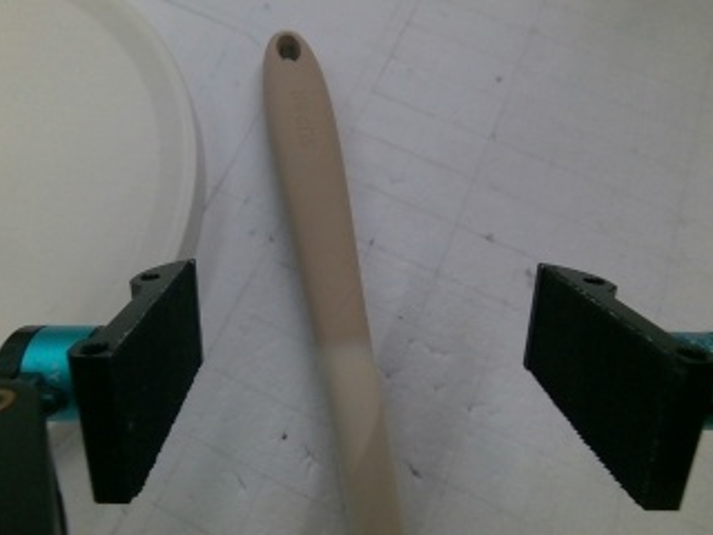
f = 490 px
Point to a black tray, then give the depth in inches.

not in frame

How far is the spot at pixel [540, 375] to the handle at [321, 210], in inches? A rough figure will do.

3

